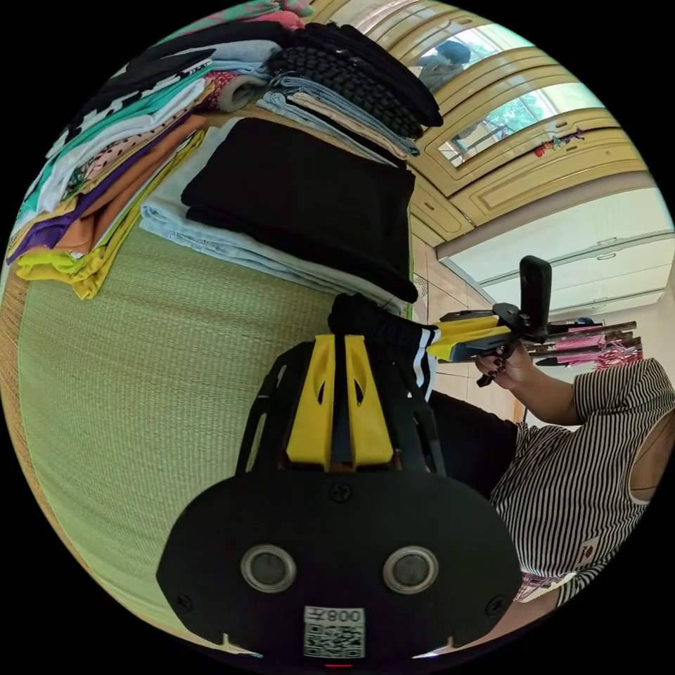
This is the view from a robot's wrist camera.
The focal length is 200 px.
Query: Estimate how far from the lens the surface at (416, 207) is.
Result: Approximately 110.1 centimeters.
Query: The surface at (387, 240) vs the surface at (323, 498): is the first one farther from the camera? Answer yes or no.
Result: Yes.
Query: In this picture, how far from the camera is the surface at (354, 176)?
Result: Approximately 27.8 centimeters.
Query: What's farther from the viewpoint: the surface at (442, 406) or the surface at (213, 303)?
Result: The surface at (442, 406).
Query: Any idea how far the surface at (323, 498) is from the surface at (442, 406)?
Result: Approximately 40.9 centimeters.
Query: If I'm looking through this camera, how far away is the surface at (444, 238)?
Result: Approximately 134.5 centimeters.
